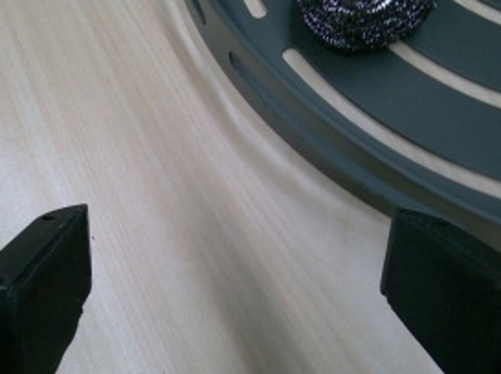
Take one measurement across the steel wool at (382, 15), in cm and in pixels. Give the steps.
Actual span ≈ 5.0 cm
Opposite edges: (301, 15), (426, 15)
Span in pixels = 426 - 301 = 125 px
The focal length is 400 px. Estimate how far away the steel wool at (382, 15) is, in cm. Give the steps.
Depth = focal length * actual span / span in pixels = 400 * 5.0 / 125 = 16.0 cm
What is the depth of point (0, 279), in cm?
6.5
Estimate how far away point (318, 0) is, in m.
0.166
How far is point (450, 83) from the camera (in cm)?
17.8
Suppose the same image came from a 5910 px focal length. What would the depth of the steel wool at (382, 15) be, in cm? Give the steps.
Depth = focal length * actual span / span in pixels = 5910 * 5.0 / 125 = 236.4 cm
